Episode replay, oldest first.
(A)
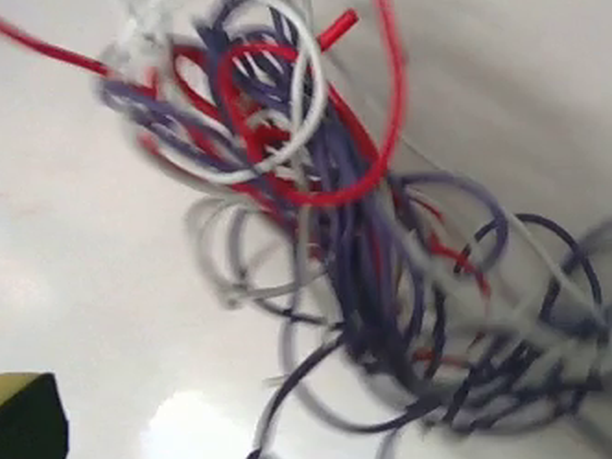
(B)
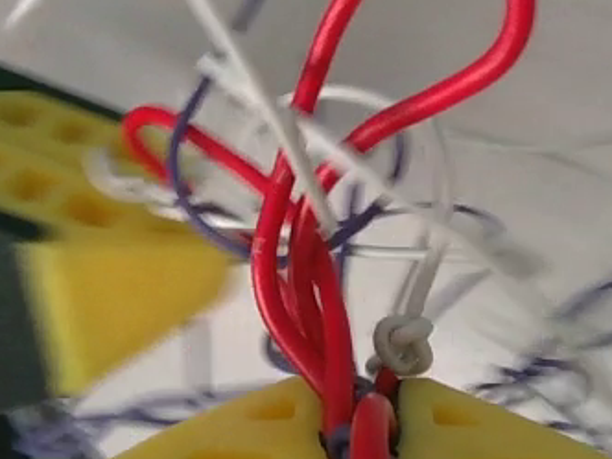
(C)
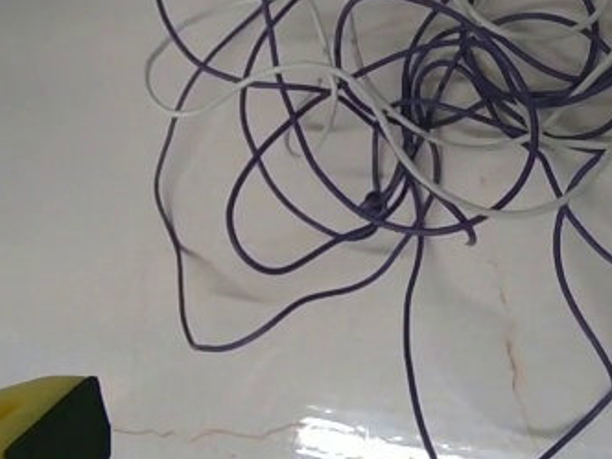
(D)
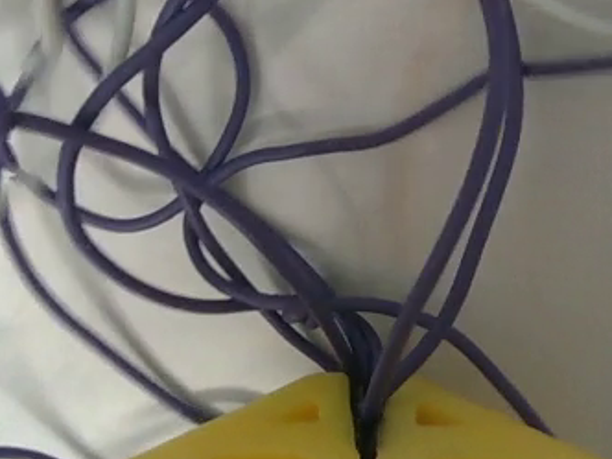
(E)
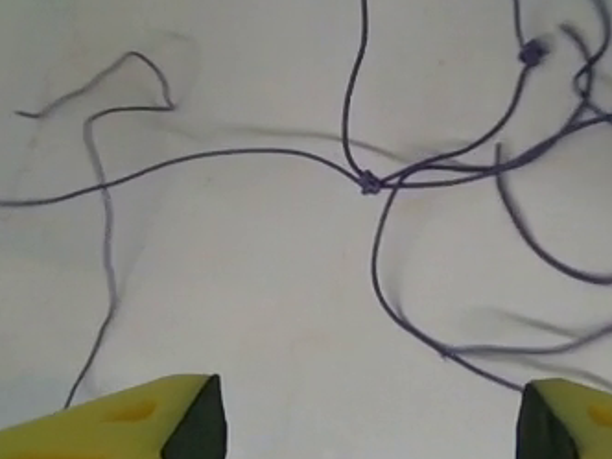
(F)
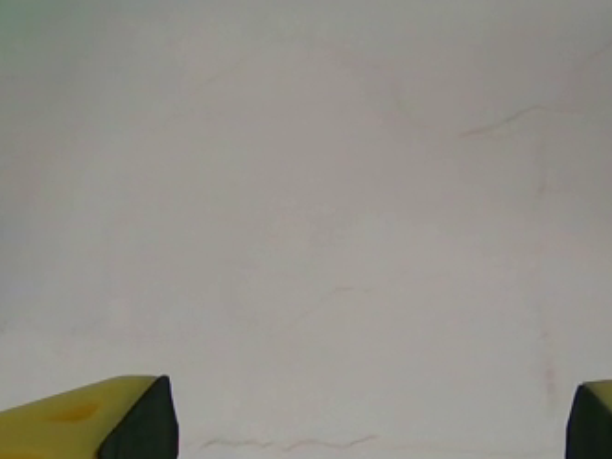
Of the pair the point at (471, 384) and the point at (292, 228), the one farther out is the point at (292, 228).
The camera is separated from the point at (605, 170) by 272 mm.
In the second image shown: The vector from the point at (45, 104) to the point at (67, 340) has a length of 53 mm.
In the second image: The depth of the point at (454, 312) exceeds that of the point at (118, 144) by 73 mm.
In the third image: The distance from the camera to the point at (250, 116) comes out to 253 mm.
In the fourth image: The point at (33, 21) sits 100 mm from the camera.
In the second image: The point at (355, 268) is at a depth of 257 mm.
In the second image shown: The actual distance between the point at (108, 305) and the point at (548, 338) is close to 128 mm.
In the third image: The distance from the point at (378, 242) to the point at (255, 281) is 50 mm.
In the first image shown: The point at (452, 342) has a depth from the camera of 175 mm.
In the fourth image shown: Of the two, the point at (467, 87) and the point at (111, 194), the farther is the point at (111, 194).
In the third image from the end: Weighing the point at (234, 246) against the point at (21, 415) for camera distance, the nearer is the point at (234, 246).
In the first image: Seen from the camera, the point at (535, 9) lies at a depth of 179 mm.
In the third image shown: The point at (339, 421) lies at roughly 240 mm from the camera.
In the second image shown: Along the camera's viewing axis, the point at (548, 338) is 207 mm out.
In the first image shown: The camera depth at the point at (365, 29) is 196 mm.
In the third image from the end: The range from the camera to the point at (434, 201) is 89 mm.
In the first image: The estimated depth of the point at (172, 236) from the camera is 210 mm.
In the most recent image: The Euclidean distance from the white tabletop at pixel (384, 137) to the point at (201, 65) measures 136 mm.
